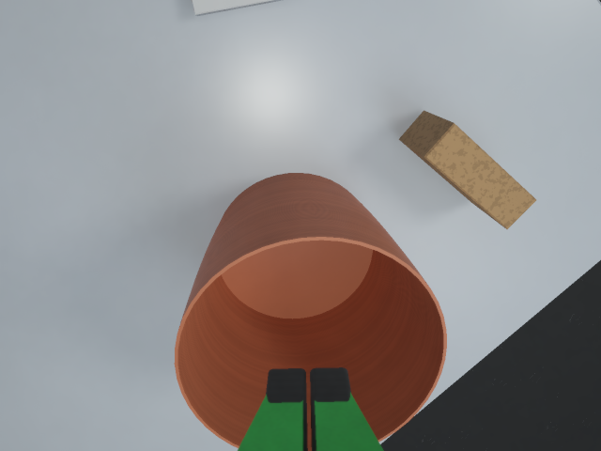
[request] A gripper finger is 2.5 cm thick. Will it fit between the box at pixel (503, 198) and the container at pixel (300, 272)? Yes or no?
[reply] yes
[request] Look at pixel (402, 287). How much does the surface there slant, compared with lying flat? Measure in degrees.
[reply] ~87°
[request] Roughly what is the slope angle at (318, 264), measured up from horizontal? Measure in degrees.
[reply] ~0°
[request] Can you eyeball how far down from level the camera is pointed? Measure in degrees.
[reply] ~67°
